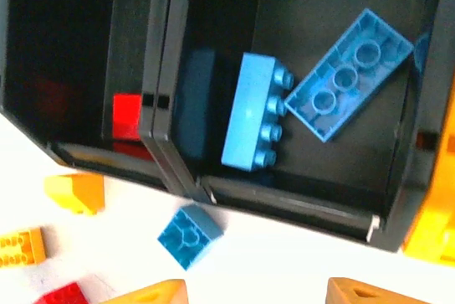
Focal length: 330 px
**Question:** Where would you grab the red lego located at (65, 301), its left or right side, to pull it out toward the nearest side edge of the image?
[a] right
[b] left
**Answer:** b

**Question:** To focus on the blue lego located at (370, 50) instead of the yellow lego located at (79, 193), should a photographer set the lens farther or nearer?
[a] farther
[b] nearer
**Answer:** b

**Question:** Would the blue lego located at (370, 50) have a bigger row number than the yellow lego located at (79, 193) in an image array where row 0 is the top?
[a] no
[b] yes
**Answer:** a

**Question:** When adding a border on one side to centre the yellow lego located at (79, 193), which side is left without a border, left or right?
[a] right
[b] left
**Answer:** a

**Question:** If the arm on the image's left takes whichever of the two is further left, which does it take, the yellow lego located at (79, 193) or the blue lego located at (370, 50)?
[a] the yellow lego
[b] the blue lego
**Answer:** a

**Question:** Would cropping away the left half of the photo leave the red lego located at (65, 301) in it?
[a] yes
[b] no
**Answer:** b

